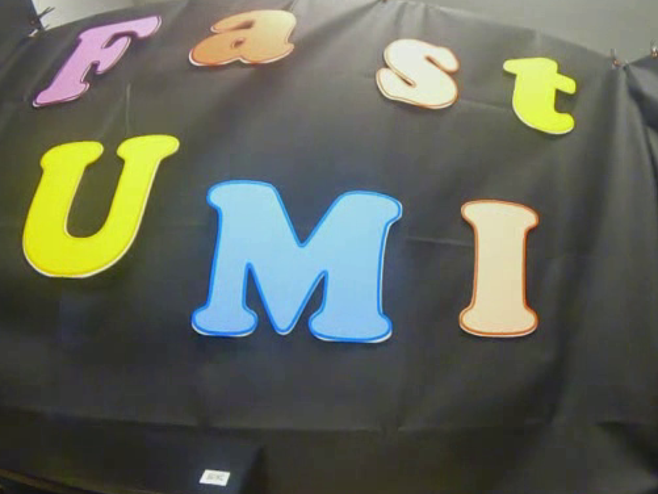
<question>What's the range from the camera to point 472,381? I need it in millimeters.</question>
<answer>about 668 mm</answer>
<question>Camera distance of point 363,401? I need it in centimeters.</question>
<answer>about 65.8 cm</answer>
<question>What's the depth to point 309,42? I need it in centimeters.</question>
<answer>about 89.2 cm</answer>
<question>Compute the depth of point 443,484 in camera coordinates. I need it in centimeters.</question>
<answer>about 60.6 cm</answer>
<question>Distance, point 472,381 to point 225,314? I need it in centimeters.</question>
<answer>about 45.4 cm</answer>
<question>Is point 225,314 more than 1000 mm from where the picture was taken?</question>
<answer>no</answer>
